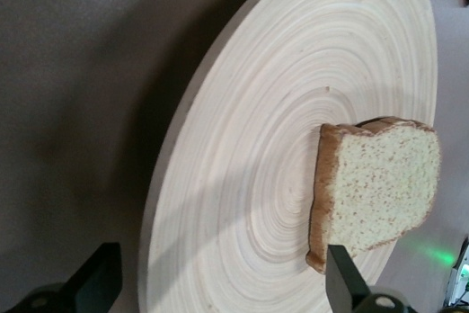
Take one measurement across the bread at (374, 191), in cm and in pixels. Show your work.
Real span ≈ 11.4 cm
Edges: (368, 250), (383, 117)
Span in pixels = √((383 − 368)² + (250 − 117)²) = 134 px
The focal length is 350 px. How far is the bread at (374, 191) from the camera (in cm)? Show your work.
Distance from the camera = focal length × real span / span in pixels = 350 × 11.4 / 134 = 29.8 cm
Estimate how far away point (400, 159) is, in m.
0.294
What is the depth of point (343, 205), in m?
0.267
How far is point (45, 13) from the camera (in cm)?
12.5
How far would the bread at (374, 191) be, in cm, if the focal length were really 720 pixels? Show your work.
Distance from the camera = focal length × real span / span in pixels = 720 × 11.4 / 134 = 61.3 cm
